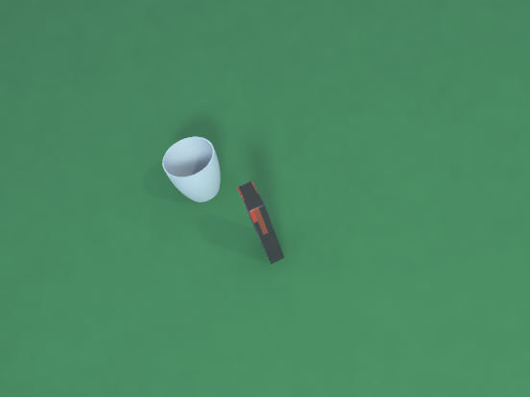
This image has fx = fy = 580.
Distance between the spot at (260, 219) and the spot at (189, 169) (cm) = 13.5
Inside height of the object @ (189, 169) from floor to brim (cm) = 3.8
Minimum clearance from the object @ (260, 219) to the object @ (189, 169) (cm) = 5.9
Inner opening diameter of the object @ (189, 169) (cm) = 4.4
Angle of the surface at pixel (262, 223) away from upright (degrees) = 0
